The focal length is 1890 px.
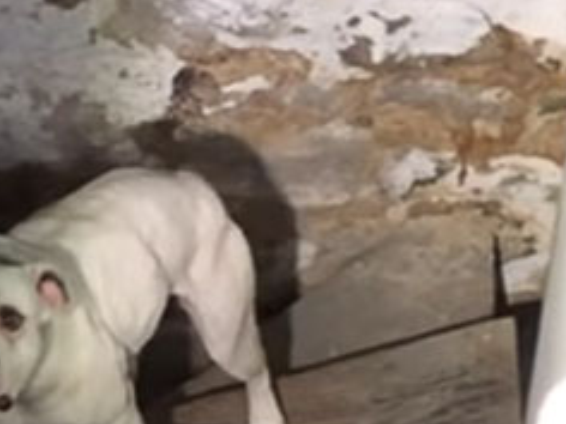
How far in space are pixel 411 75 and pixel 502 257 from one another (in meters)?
0.49

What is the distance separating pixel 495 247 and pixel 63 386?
3.29 feet

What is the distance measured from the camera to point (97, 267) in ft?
8.93

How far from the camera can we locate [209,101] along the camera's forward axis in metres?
3.09

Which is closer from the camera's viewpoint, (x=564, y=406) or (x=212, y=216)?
(x=564, y=406)

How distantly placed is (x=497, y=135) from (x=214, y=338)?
1.90ft

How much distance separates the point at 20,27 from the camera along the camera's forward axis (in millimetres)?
2948

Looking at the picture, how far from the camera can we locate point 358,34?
2.97 m

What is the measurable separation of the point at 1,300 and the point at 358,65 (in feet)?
2.61

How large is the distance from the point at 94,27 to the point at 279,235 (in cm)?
58

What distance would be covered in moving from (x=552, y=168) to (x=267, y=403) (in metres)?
0.62

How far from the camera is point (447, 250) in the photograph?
3.35 m

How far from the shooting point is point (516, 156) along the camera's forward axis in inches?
126

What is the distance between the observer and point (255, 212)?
3.28 meters

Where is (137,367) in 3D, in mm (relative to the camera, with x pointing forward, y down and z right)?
(3394, 281, -261)

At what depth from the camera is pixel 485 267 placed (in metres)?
3.36

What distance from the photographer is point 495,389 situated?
331cm

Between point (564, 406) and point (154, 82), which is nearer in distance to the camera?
point (564, 406)

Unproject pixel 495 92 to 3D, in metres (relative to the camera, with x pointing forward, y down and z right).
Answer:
(3.08, -0.19, 0.34)

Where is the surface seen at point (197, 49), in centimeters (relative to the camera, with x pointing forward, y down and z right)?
(300, -26, -13)

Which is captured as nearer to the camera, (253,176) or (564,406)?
(564,406)
